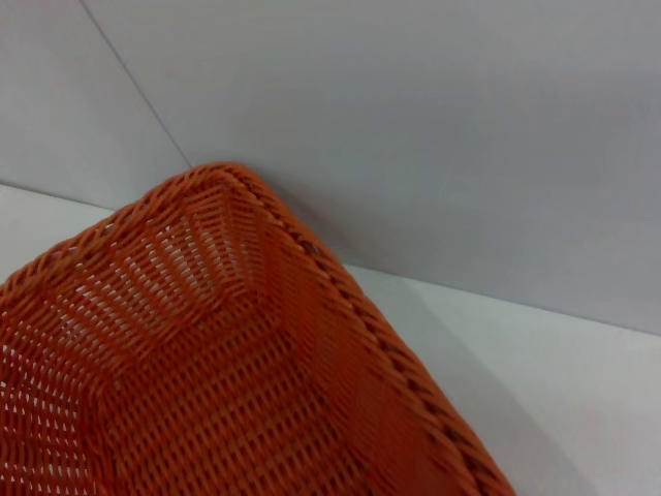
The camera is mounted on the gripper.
> Point to an orange basket.
208,373
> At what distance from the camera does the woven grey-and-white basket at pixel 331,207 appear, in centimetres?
No woven grey-and-white basket in this image
